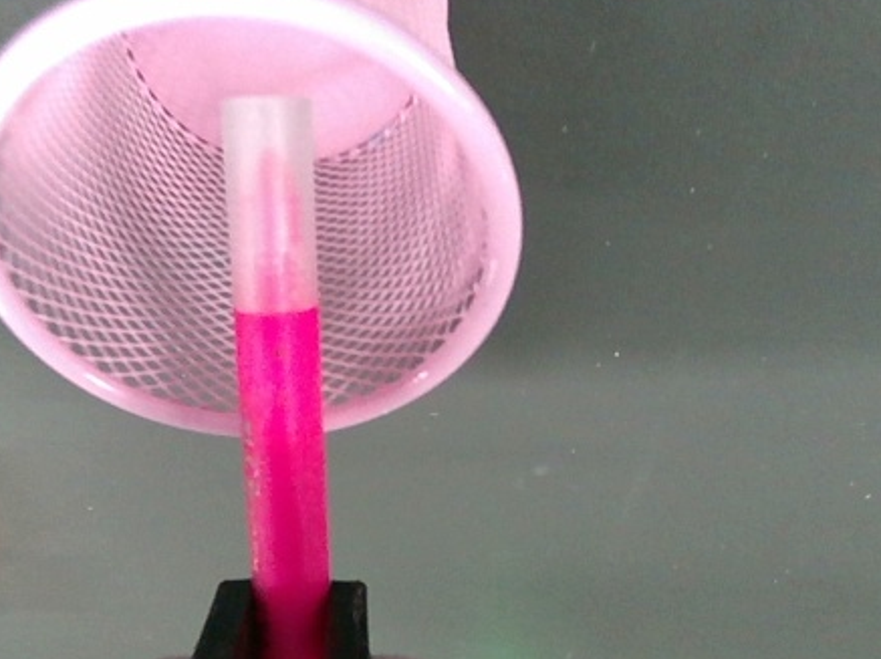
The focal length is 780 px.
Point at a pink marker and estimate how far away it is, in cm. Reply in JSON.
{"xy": [267, 129], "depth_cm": 12.2}
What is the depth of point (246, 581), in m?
0.162
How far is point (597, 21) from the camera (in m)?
0.193
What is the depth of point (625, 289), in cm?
25.5
